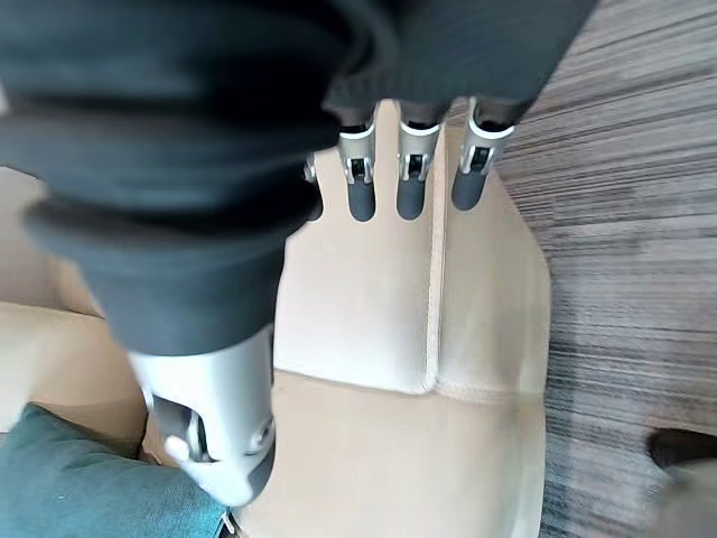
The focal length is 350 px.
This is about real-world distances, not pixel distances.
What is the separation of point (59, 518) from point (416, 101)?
70.9 centimetres

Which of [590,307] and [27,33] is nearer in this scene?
[27,33]

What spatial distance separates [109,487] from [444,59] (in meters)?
0.66

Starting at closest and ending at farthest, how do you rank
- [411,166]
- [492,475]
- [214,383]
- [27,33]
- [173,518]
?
1. [27,33]
2. [214,383]
3. [411,166]
4. [492,475]
5. [173,518]

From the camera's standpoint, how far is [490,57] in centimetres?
6.6

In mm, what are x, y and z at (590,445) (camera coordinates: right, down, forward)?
(380, 244, 546)

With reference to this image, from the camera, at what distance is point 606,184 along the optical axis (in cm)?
59.4

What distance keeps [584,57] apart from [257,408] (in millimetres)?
871

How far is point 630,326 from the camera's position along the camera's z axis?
544mm

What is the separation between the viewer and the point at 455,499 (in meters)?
0.31

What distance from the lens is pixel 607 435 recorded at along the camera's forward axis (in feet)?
1.76

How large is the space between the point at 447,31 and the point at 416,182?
116 millimetres

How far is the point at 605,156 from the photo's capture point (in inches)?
23.73

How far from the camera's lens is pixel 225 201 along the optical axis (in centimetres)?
5.0

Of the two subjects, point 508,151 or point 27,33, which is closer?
point 27,33

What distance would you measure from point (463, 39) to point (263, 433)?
83 mm

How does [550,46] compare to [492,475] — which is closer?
[550,46]

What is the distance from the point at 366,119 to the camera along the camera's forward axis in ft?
0.42

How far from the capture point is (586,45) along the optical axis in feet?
2.16

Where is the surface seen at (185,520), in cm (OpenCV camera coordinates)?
(-20.2, 30.0, 45.6)

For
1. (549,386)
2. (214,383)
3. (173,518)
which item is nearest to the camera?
(214,383)

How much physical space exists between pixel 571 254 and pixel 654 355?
0.19 metres

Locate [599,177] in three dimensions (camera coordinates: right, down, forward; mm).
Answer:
(433, -184, 601)
